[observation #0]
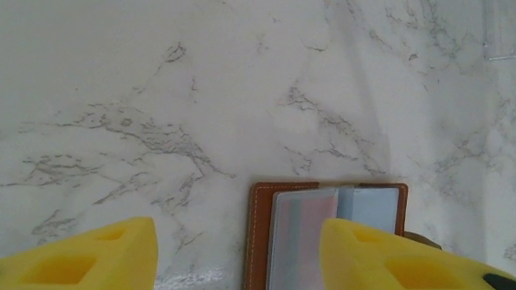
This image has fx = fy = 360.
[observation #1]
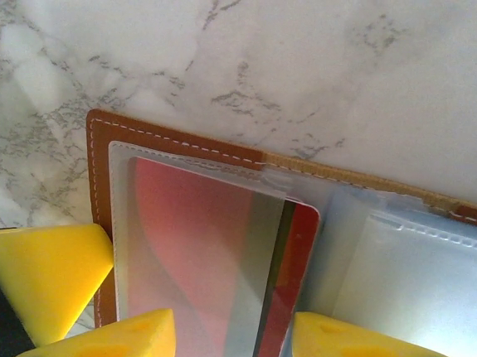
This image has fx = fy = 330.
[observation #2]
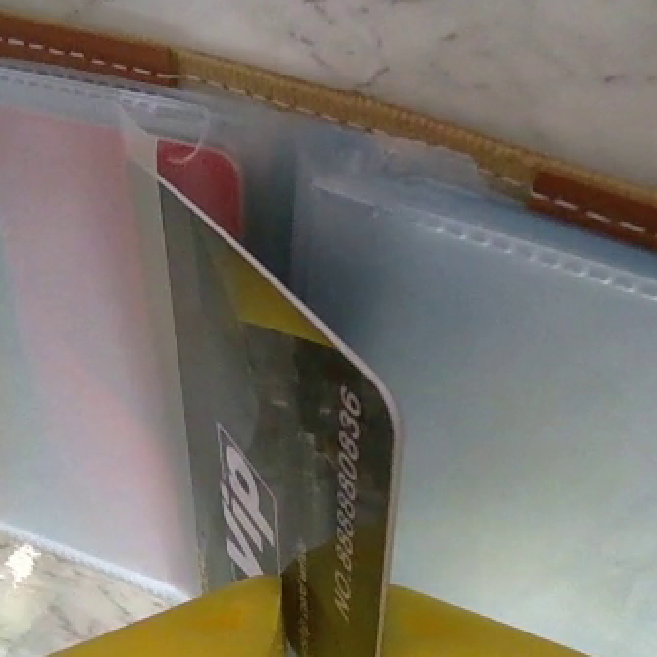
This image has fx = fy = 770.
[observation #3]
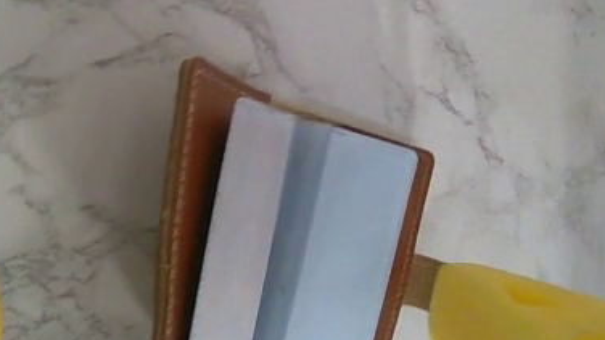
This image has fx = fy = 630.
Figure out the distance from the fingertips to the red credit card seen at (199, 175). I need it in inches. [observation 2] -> 2.2
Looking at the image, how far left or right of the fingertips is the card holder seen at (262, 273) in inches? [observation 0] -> right 0.6
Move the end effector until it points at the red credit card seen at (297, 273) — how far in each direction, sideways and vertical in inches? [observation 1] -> right 0.7 and up 0.7
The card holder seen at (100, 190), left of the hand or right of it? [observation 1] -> left
